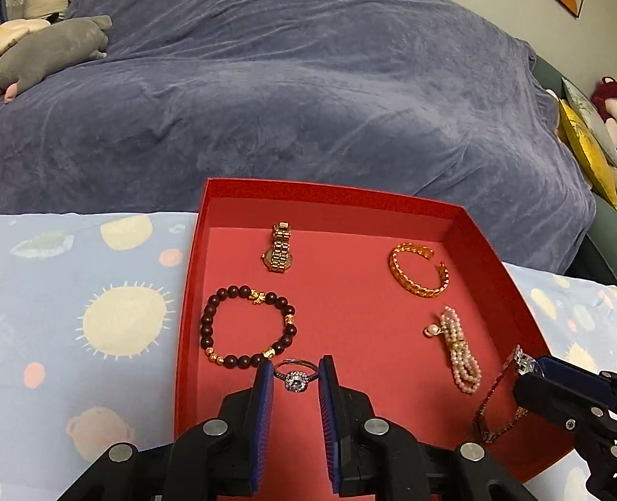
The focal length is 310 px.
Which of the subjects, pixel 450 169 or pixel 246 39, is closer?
pixel 450 169

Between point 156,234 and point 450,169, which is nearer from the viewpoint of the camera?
point 156,234

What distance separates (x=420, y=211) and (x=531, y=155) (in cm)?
86.2

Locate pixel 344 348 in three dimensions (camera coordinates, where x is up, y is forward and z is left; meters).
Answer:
(-0.065, 0.200, -0.025)

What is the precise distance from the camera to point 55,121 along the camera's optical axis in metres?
0.506

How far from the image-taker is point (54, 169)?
558mm

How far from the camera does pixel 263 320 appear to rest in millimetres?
203

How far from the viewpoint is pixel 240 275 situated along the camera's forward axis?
0.227m

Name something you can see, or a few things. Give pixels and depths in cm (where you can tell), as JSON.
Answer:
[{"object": "red tray", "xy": [189, 305], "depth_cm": 15.4}, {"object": "gold link watch", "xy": [281, 255], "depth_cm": 23.8}, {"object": "clear stone", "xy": [295, 381]}, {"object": "pearl bracelet", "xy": [458, 356]}, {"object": "dark bead bracelet", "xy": [247, 328]}, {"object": "gold bangle", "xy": [416, 271]}]

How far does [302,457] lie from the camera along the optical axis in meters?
0.143

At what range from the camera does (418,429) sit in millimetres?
165

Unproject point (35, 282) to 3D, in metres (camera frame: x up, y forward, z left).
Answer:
(-0.016, 0.176, 0.214)

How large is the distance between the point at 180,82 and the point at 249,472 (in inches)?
29.23

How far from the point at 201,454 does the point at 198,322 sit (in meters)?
0.124

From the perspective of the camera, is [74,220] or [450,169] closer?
[74,220]

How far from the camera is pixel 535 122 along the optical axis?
0.956 m

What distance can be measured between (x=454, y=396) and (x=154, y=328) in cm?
21.1

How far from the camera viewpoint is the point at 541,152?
85.6cm
